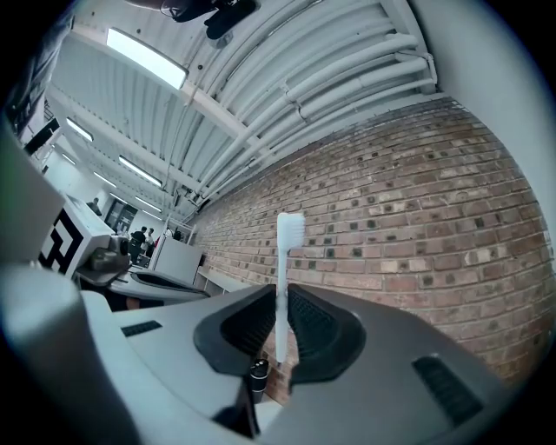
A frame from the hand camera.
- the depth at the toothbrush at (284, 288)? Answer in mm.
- It's 107 mm away.
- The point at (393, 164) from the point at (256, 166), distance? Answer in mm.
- My estimate is 1284 mm.
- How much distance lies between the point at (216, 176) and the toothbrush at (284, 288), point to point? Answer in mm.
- The distance is about 1993 mm.
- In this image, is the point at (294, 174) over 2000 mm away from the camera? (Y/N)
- N
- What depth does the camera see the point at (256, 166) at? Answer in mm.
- Estimated at 1422 mm.
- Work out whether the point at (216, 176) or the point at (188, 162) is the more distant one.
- I think the point at (188, 162).
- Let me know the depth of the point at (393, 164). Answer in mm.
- Depth: 505 mm.
